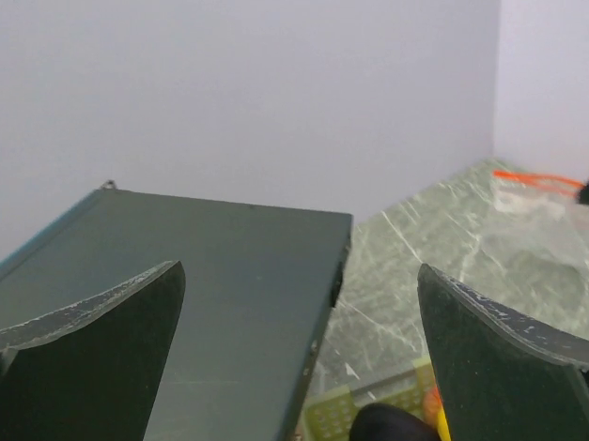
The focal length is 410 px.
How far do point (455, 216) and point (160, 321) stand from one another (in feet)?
2.524

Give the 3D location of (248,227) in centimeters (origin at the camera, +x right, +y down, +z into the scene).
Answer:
(-4.1, 0.7, 37.3)

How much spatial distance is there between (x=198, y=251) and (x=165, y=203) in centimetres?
9.4

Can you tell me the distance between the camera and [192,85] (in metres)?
0.598

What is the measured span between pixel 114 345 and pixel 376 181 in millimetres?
770

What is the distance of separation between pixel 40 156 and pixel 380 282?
54.2 centimetres

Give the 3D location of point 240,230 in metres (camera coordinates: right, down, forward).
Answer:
(-0.049, 0.009, 0.370)

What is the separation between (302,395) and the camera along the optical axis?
25.7 cm

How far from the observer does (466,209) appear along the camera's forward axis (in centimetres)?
81.0

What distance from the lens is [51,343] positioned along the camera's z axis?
7.8 cm

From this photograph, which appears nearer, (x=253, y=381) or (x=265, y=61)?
(x=253, y=381)

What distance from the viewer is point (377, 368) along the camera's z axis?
563 mm

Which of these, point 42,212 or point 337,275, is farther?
point 42,212

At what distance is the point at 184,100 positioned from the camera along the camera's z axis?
0.603m

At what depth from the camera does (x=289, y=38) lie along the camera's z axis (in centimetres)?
63.2

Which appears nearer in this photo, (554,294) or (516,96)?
(554,294)

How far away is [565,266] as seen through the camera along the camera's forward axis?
0.632m

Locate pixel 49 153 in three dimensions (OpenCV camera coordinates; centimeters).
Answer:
(-32.5, -8.9, 55.3)

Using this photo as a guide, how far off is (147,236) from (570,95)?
79.0cm

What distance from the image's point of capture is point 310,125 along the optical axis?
71.0 cm

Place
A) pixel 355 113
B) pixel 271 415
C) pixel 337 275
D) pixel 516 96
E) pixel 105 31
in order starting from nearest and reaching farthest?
pixel 271 415 < pixel 337 275 < pixel 105 31 < pixel 355 113 < pixel 516 96

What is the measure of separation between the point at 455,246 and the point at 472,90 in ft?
1.182

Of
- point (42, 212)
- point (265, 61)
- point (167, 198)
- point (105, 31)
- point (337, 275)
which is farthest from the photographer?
point (265, 61)
